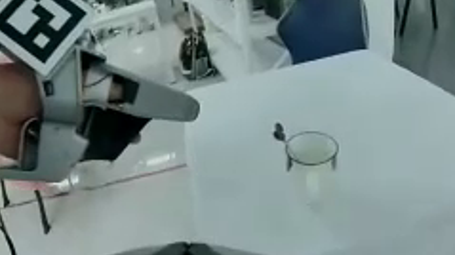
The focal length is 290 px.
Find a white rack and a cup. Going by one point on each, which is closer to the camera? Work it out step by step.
White rack: pixel (233, 54), depth ~ 243.9 cm
Cup: pixel (309, 149), depth ~ 43.6 cm
Depths: 43.6 < 243.9
Answer: cup
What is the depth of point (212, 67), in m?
2.624
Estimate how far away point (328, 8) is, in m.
1.145
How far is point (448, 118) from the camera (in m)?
0.502
